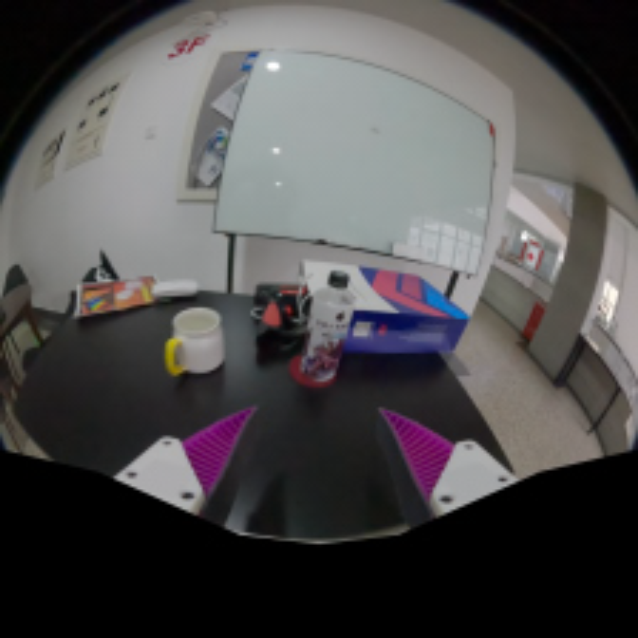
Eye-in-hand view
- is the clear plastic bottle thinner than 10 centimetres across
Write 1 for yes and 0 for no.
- 1
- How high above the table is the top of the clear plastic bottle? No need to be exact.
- It reaches 18 centimetres.
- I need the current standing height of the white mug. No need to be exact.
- It stands 9 centimetres high.
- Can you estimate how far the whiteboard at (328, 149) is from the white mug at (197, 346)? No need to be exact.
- Roughly 82 centimetres in a straight line.
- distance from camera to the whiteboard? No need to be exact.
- 77 centimetres, roughly.
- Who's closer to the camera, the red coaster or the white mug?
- Should be the white mug.
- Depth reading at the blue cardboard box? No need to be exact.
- I'd estimate 52 centimetres.
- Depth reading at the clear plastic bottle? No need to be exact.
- Roughly 36 centimetres.
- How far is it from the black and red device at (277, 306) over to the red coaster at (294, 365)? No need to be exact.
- Approximately 16 centimetres.
